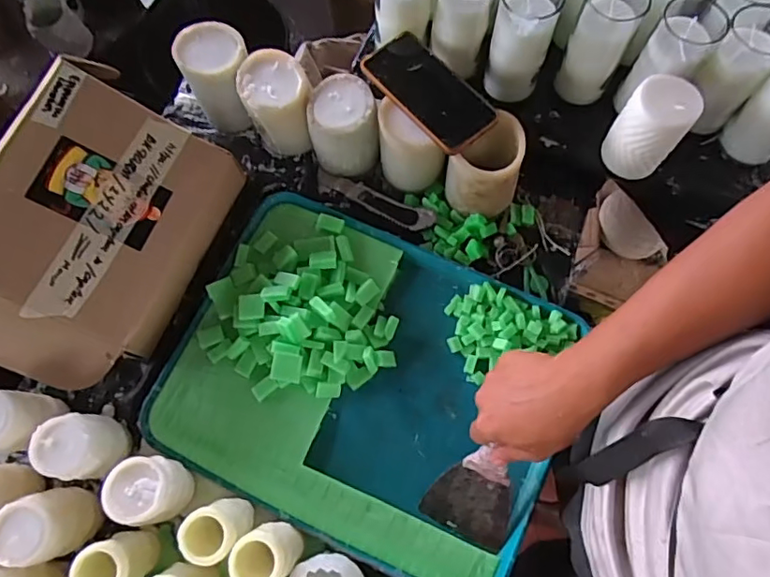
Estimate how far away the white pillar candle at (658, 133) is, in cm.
61.1
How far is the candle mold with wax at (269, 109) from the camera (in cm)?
68.0
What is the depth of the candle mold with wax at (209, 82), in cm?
69.4
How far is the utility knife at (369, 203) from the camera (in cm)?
69.7
